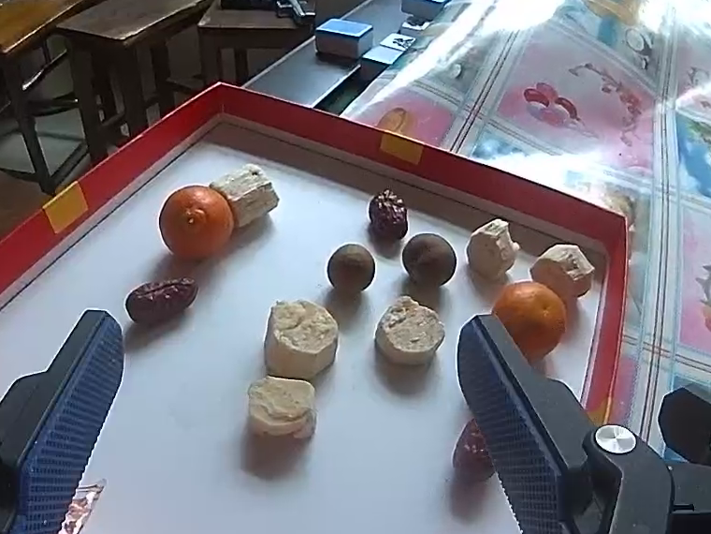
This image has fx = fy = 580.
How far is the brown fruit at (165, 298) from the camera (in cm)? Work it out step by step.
Physical size ≈ 3.2 cm
Edges: (127, 311), (197, 288)
Apparent size = sqrt((197 - 127)^2 + (311 - 288)^2) = 74 px
Distance from the camera = focal length * physical size / apparent size = 580 * 3.2 / 74 = 25.1 cm
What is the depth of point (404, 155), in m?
0.32
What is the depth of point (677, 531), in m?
0.06
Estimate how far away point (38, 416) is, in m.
0.08
